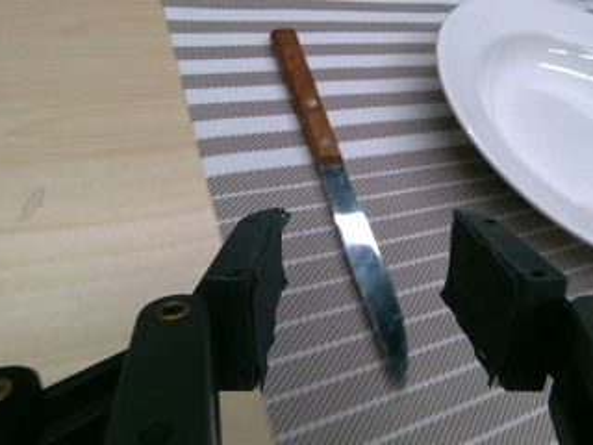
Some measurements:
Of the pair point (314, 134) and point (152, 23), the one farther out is point (152, 23).
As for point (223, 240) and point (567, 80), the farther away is point (567, 80).
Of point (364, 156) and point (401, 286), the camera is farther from point (364, 156).
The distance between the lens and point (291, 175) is 7.9 inches.
